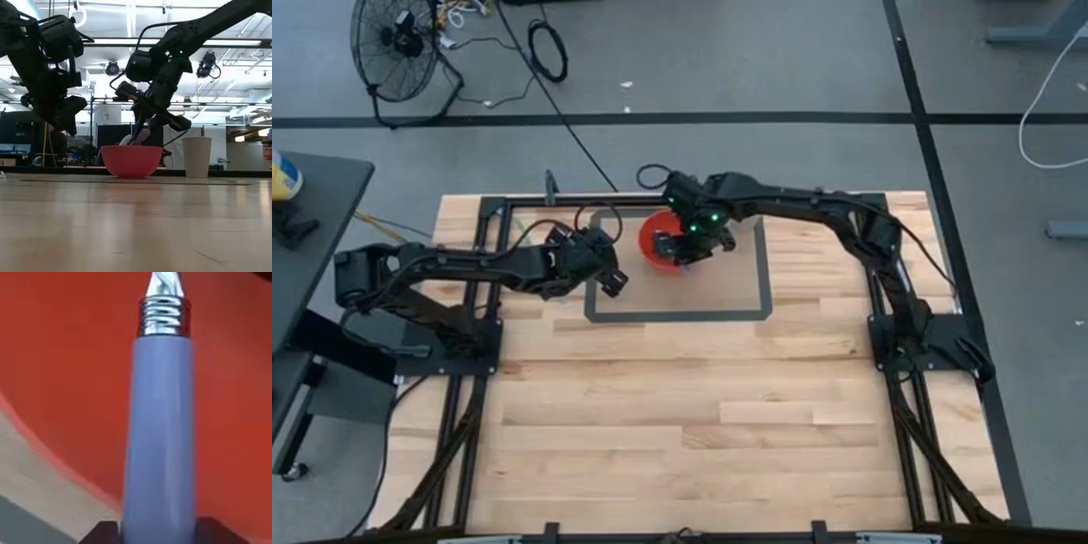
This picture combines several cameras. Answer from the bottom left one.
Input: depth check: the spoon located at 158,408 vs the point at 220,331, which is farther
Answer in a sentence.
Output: The point at 220,331 is further away.
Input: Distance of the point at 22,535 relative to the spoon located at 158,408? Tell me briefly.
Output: Approximately 149 mm.
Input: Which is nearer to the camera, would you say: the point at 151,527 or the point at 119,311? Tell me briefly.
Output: the point at 151,527
